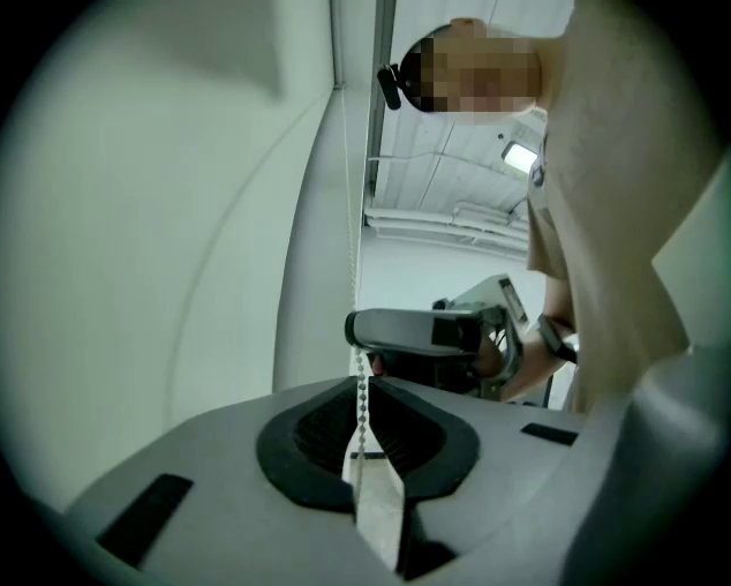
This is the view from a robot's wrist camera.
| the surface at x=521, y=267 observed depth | 2130 mm |
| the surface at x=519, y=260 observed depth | 2107 mm |
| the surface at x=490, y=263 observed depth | 2109 mm |
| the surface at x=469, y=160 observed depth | 1305 mm |
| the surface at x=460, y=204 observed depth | 1868 mm |
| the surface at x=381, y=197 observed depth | 1806 mm |
